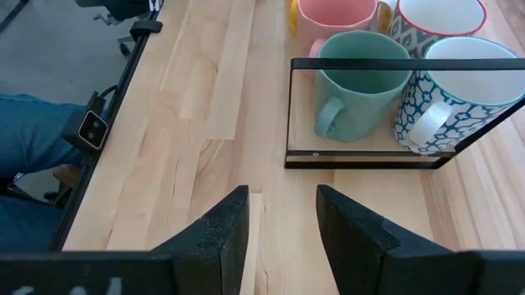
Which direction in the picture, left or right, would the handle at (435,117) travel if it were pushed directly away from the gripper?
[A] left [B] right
[B]
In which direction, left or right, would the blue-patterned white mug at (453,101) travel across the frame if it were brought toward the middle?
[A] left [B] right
[A]
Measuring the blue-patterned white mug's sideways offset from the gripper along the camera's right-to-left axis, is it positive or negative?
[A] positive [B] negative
[B]
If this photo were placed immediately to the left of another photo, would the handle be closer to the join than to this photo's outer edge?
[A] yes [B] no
[A]
